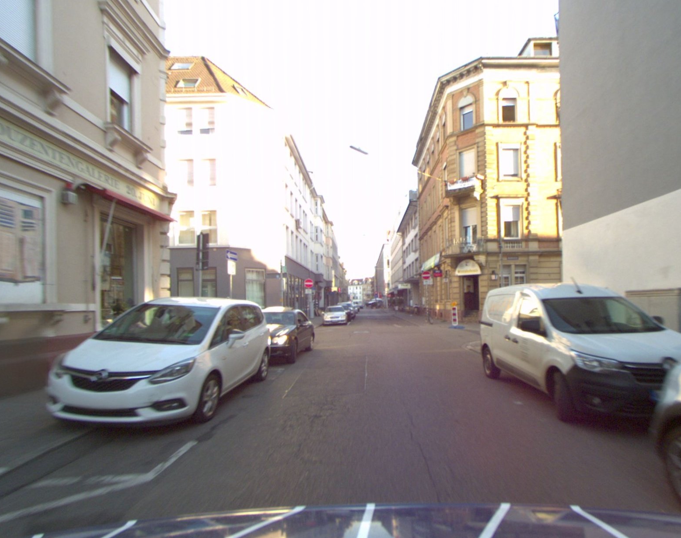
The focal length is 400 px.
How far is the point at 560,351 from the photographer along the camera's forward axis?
184 inches

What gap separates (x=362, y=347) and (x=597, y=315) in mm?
8707

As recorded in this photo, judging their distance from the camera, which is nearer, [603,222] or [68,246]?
[68,246]

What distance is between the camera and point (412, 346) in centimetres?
1378

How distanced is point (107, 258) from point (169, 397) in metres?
7.36

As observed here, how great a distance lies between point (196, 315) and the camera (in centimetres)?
638

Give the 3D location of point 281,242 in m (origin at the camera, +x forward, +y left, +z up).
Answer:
(29.18, 4.03, 1.75)

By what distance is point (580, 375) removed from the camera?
13.7ft

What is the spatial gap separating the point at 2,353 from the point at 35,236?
240cm

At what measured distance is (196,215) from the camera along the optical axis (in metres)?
26.2

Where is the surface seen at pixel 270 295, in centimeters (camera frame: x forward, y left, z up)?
(2748, 458, -190)

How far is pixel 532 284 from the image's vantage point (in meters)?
24.4

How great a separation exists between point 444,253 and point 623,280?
68.1ft

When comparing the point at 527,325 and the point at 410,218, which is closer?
the point at 527,325

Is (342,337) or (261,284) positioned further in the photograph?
(261,284)

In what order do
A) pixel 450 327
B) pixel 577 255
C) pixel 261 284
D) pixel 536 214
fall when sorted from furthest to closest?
pixel 261 284, pixel 536 214, pixel 450 327, pixel 577 255

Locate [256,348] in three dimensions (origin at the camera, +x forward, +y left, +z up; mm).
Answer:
(7460, 1525, -1508)

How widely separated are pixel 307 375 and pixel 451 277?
19711 millimetres

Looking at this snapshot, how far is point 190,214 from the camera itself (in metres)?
26.5

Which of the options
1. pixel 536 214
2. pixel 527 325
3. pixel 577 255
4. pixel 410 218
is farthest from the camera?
pixel 410 218

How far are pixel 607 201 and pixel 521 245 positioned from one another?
16.2 metres

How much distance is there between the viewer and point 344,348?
46.3ft

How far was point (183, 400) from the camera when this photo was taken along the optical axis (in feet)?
15.8
